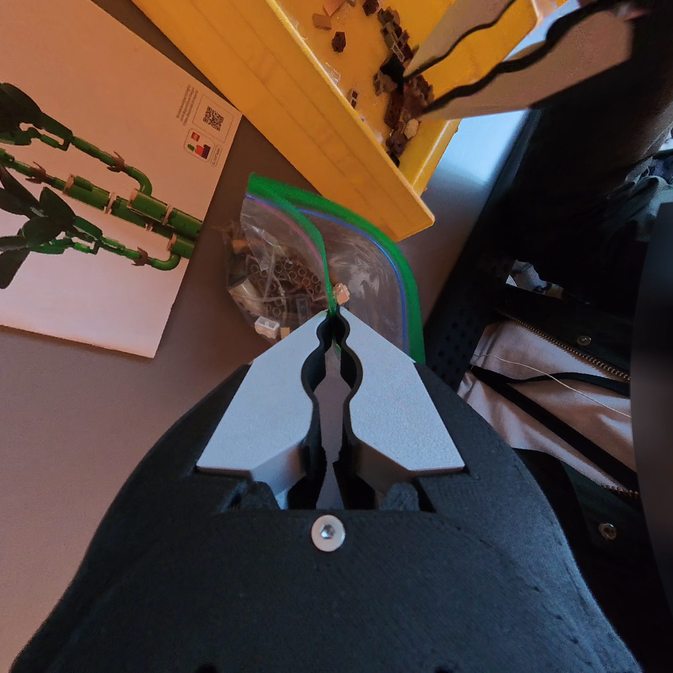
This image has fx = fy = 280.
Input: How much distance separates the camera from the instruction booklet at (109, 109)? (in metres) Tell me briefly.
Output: About 0.177m.
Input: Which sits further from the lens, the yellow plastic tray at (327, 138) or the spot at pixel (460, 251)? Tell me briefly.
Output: The more distant is the spot at pixel (460, 251).
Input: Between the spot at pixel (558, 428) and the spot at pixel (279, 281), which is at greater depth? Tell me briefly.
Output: It would be the spot at pixel (558, 428).
